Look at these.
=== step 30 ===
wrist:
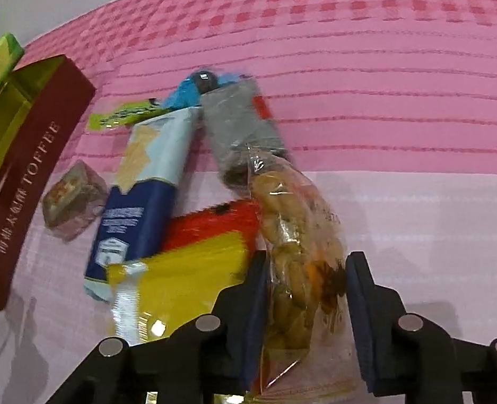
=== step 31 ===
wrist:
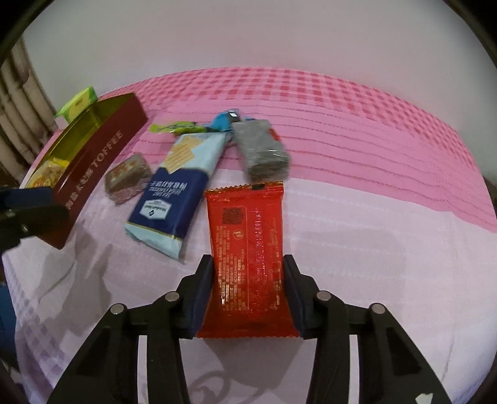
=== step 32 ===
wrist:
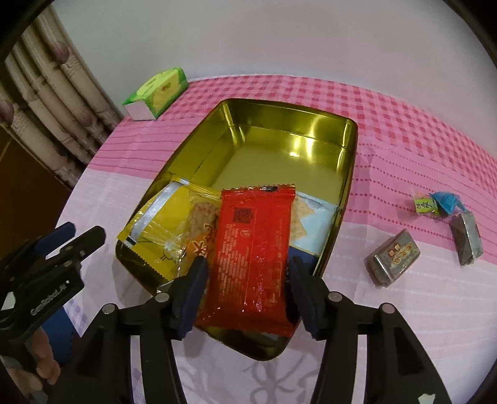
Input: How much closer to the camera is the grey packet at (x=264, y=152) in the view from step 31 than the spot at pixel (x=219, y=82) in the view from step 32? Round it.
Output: 21 centimetres
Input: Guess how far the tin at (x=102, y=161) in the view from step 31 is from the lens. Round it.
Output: 18 centimetres
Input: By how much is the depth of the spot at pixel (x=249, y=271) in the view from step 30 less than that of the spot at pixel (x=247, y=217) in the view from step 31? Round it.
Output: 2 centimetres
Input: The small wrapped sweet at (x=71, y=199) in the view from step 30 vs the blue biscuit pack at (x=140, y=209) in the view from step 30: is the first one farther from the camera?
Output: Yep
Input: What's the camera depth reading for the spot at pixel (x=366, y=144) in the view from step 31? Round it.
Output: 18 centimetres
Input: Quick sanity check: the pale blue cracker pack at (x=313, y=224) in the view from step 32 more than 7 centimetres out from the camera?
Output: Yep
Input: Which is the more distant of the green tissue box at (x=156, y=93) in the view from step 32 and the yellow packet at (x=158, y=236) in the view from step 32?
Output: The green tissue box
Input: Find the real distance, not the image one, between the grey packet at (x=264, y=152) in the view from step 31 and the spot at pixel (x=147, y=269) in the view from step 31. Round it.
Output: 13 centimetres
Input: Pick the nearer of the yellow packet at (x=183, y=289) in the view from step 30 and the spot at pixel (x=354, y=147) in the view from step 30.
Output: The yellow packet at (x=183, y=289) in the view from step 30
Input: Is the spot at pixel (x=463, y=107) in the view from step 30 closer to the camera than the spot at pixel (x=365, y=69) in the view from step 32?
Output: Yep
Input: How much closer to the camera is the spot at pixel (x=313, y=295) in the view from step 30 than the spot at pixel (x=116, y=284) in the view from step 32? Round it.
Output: 9 centimetres
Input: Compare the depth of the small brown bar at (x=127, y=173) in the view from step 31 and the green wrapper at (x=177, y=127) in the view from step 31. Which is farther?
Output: The green wrapper
